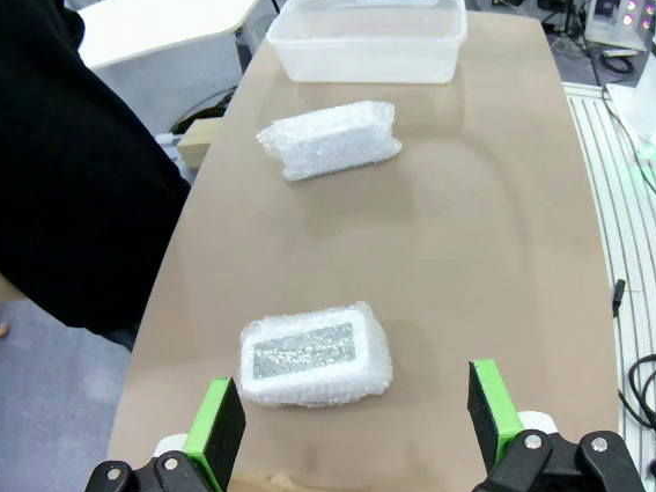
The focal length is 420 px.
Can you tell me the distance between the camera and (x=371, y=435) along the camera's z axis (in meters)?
0.41

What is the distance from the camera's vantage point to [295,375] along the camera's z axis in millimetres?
392

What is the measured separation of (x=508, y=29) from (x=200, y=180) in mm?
671

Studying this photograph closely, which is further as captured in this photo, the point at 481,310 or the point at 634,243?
the point at 634,243

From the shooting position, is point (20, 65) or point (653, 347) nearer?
point (20, 65)

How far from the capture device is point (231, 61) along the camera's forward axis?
2324 mm

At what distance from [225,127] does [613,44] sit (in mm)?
2565

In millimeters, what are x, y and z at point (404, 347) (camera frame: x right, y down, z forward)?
(84, 112, 450)

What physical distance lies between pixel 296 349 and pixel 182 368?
173 mm

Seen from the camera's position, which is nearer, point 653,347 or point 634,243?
point 653,347

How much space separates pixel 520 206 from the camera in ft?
1.70

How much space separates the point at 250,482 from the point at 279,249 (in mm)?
290

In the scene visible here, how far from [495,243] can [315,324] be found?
0.25 meters

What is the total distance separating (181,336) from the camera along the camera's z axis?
0.51m

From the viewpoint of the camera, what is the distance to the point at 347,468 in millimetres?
393

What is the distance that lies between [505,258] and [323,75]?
0.44m

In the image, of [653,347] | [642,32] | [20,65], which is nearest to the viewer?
[20,65]

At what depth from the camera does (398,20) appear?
734 mm

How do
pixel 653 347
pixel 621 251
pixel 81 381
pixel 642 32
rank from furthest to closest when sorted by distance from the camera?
pixel 642 32 → pixel 81 381 → pixel 621 251 → pixel 653 347

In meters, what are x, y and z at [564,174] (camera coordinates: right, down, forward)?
(0.338, -0.106, 0.534)

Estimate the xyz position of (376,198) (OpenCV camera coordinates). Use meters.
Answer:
(0.065, -0.064, 0.562)

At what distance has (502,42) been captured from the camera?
2.336 feet

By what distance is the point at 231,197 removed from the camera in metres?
0.61
